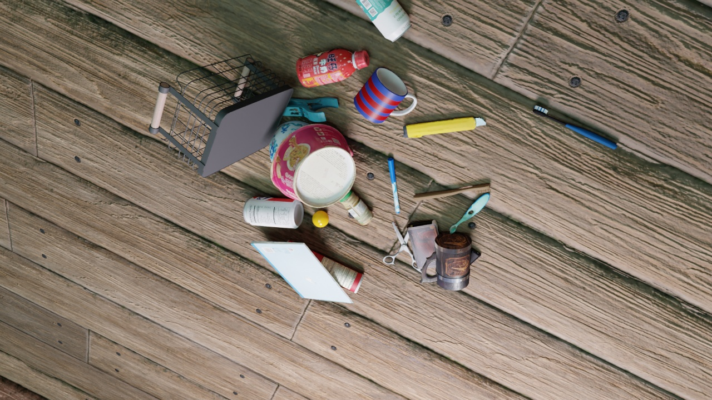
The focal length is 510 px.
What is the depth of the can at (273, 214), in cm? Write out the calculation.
Edge pixels: (243, 210), (303, 214)
Real size ≈ 14.7 cm
Apparent size = sqrt((303 - 243)^2 + (214 - 210)^2) = 60 px
Distance from the camera = focal length * real size / apparent size = 510 * 14.7 / 60 = 125.0 cm
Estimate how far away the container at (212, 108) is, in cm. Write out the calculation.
Edge pixels: (261, 62), (181, 156)
Real size ≈ 23.7 cm
Apparent size = sqrt((261 - 181)^2 + (156 - 62)^2) = 123 px
Distance from the camera = focal length * real size / apparent size = 510 * 23.7 / 123 = 98.3 cm
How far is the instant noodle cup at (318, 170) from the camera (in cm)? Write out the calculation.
Edge pixels: (270, 168), (355, 168)
Real size ≈ 17.6 cm
Apparent size = 355 - 270 = 85 px
Distance from the camera = focal length * real size / apparent size = 510 * 17.6 / 85 = 105.6 cm
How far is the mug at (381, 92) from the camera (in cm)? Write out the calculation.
Edge pixels: (372, 73), (411, 111)
Real size ≈ 10.6 cm
Apparent size = sqrt((411 - 372)^2 + (111 - 73)^2) = 54 px
Distance from the camera = focal length * real size / apparent size = 510 * 10.6 / 54 = 100.1 cm
